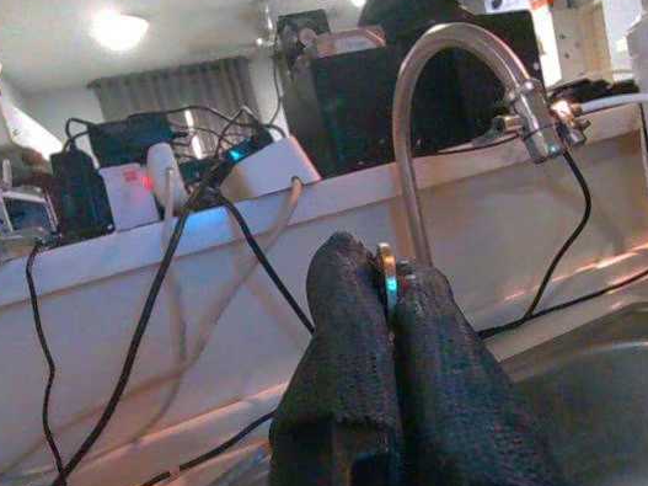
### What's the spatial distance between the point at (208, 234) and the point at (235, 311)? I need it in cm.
Close to 8.0 cm.

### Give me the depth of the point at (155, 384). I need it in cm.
The depth is 45.5 cm.

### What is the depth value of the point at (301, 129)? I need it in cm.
It's about 65.3 cm away.

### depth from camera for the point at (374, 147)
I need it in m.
Its depth is about 0.596 m.

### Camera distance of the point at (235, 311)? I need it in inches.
Depth: 18.8 in.

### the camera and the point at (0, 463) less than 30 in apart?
yep

